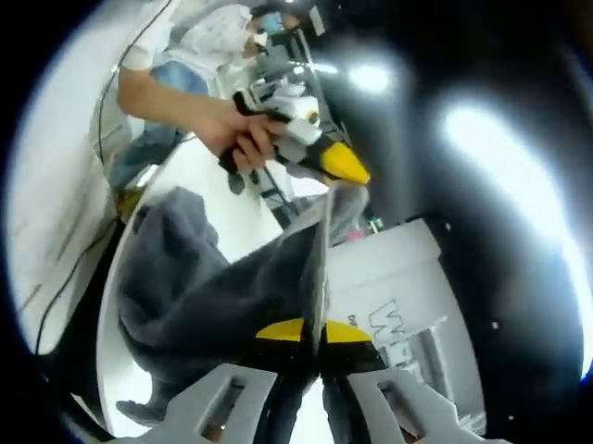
distance from camera to the spot at pixel [212, 126] (centimetres):
20
the spot at pixel [220, 147] camera depth (centimetres):
22
depth at the spot at pixel [252, 159] (centimetres):
22
range to the spot at pixel [253, 144] (centimetres):
21
the spot at pixel [229, 145] z-depth (centimetres):
22
